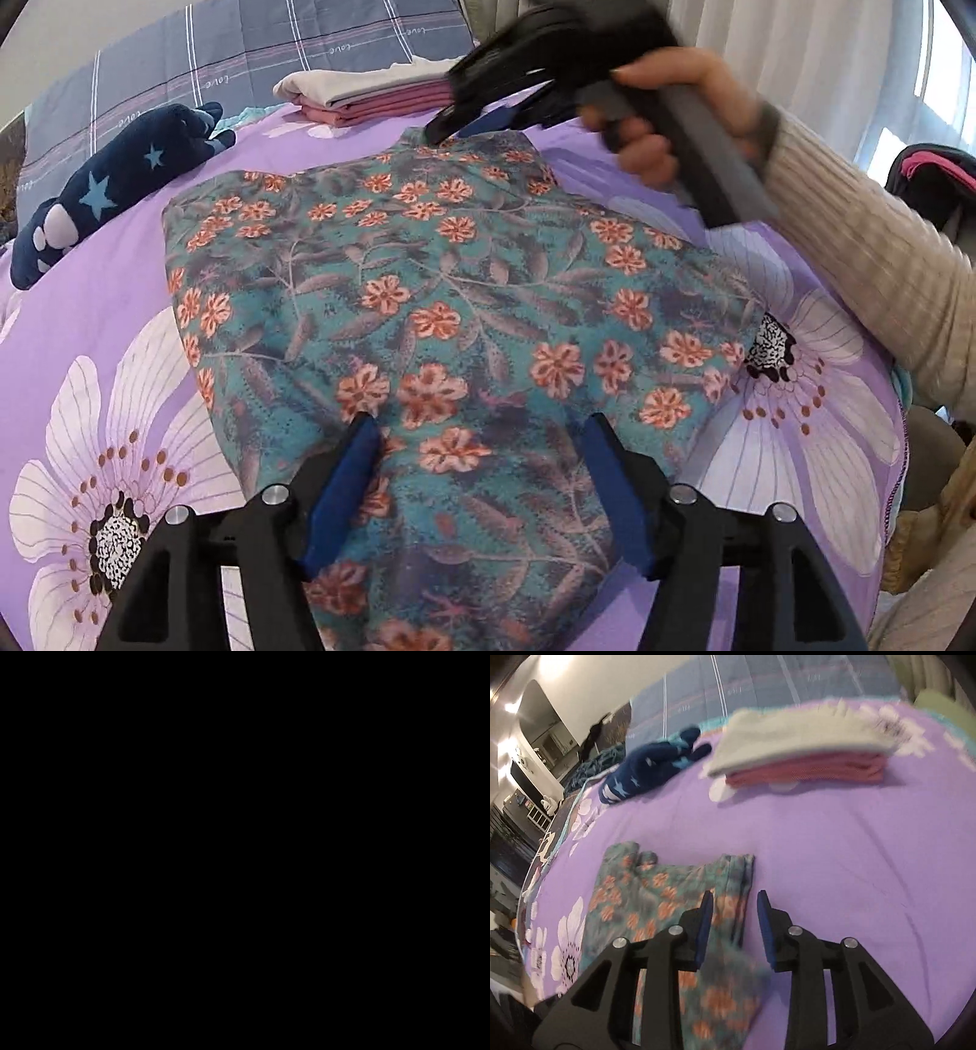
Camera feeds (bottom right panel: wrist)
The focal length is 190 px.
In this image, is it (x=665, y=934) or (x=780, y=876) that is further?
(x=780, y=876)

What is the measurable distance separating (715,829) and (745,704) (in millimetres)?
725

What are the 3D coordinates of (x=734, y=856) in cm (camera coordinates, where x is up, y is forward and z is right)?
(-0.8, 15.9, 0.1)

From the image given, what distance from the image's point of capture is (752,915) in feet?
0.418

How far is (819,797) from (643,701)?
116.2cm

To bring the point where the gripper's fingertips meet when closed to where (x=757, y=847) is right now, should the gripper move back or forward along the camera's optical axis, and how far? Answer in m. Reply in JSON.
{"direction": "forward", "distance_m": 0.032}

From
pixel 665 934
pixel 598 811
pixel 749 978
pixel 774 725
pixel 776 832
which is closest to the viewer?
pixel 665 934

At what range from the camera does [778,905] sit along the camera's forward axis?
12.5cm

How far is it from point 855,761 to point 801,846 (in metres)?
0.118

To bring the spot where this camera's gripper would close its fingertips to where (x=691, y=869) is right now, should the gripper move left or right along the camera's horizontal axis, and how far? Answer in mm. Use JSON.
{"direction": "left", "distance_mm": 42}

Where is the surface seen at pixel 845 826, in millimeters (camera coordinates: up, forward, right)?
(18, 137, 95)

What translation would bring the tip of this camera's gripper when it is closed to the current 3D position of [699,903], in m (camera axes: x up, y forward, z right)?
(-0.009, 0.016, -0.029)

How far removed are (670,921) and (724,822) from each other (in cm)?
11.4

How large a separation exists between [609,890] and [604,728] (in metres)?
1.402

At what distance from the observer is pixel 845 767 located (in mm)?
160

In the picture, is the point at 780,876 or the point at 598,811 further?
the point at 598,811

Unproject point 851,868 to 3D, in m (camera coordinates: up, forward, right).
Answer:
(-0.015, 0.116, 0.086)

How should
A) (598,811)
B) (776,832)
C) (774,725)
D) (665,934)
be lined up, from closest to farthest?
1. (665,934)
2. (776,832)
3. (774,725)
4. (598,811)

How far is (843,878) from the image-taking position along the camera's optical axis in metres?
0.115

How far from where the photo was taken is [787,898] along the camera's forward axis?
0.411 feet

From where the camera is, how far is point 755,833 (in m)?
0.171

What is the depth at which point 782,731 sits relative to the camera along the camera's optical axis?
19.5 cm

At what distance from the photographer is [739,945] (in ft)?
0.371

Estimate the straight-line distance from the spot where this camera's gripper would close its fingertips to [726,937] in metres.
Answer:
0.028

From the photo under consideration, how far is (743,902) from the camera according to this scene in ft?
0.431

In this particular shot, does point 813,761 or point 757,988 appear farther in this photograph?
point 813,761

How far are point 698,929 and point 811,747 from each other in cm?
18.7
